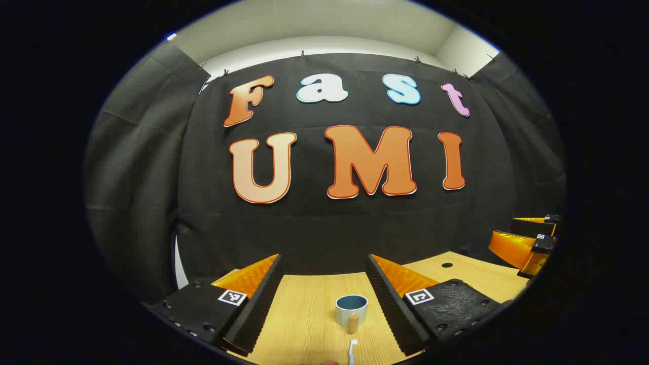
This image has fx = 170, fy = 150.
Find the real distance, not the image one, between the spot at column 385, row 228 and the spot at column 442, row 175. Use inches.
16.7 in
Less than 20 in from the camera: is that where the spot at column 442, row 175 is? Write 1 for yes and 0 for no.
0
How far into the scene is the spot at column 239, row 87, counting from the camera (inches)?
28.4 in
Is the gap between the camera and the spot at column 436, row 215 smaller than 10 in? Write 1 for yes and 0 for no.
0
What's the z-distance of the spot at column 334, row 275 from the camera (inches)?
26.5 in
